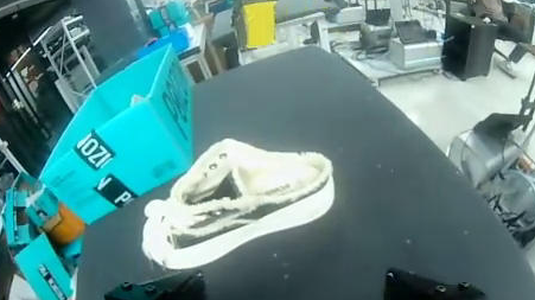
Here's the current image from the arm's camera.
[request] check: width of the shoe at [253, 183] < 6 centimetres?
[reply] no
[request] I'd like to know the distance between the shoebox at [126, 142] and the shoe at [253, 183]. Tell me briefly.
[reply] About 22.0 centimetres apart.
